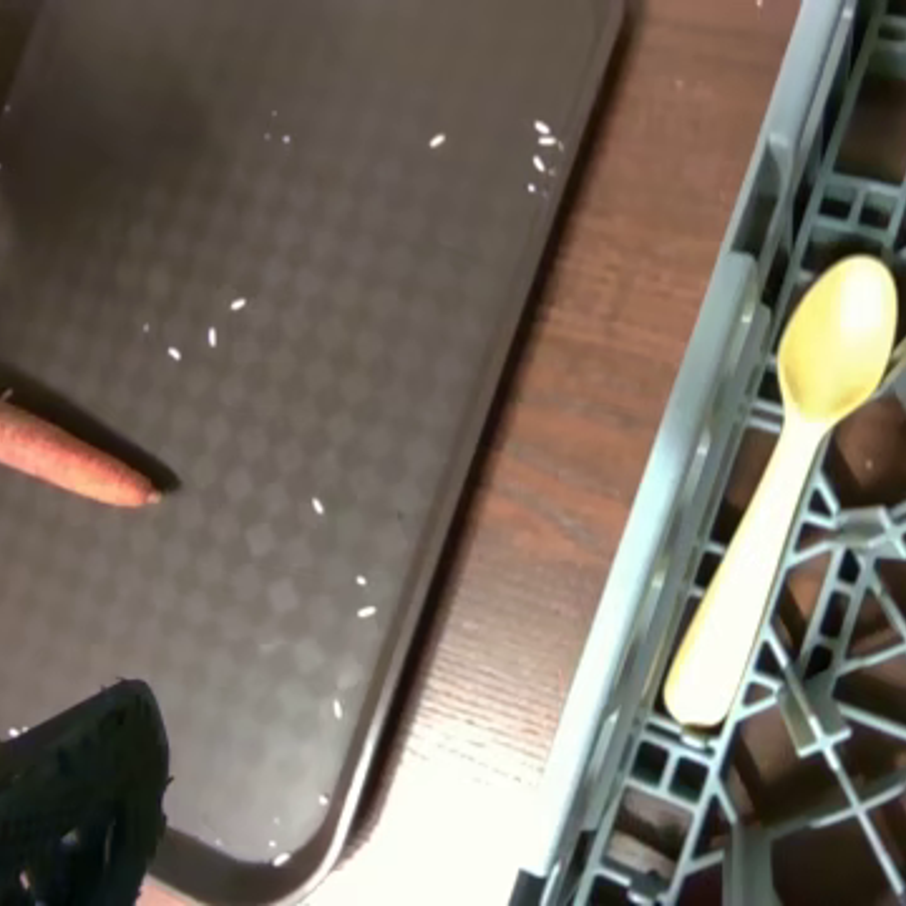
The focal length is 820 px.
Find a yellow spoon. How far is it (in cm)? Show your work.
Position in the image: (841, 328)
Edge pixels: (707, 726), (866, 256)
Size in the image = sqrt((866 - 707)^2 + (726 - 256)^2) = 496 px
Actual size: about 15.8 cm
Distance = focal length * actual size / size in the image = 820 * 15.8 / 496 = 26.1 cm
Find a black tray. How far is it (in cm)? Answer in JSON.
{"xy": [192, 162], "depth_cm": 35.6}
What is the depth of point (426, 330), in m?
0.322
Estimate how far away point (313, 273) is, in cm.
33.6
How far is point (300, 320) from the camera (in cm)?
33.5
